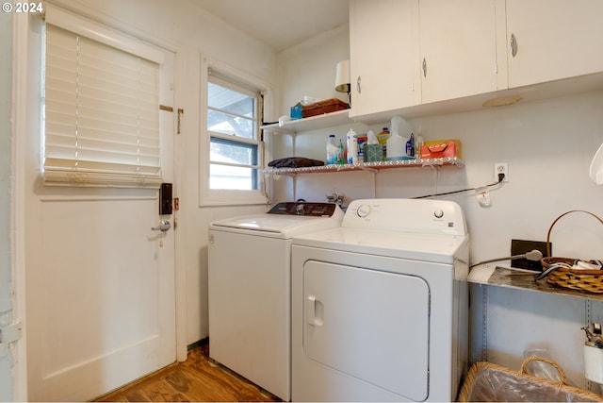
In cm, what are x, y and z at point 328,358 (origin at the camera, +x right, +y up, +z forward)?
(13, -78, 139)

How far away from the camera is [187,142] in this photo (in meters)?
2.04

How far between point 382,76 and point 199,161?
140 cm

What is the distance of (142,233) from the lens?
1.79m

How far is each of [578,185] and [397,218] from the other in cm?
92

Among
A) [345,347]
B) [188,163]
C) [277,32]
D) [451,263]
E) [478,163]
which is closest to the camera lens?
[451,263]

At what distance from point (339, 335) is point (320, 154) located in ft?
5.04

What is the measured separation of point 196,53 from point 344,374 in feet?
7.47

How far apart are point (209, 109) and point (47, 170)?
117cm

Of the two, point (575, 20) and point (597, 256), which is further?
point (597, 256)

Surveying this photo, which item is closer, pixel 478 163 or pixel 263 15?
pixel 478 163

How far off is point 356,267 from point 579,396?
1152 millimetres

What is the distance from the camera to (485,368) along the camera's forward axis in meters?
1.50

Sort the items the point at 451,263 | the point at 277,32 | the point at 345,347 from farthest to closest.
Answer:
the point at 277,32 > the point at 345,347 > the point at 451,263

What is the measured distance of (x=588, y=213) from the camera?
1438 mm

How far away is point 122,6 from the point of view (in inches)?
65.9

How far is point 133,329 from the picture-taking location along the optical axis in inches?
68.8

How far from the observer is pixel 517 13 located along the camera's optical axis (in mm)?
1306

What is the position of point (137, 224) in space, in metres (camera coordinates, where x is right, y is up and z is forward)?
(-1.03, -0.14, 1.76)

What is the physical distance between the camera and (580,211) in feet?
4.78

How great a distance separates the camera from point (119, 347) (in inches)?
66.3

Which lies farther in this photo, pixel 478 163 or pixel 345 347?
pixel 478 163

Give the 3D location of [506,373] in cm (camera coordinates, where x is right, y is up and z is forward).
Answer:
(106, -89, 145)
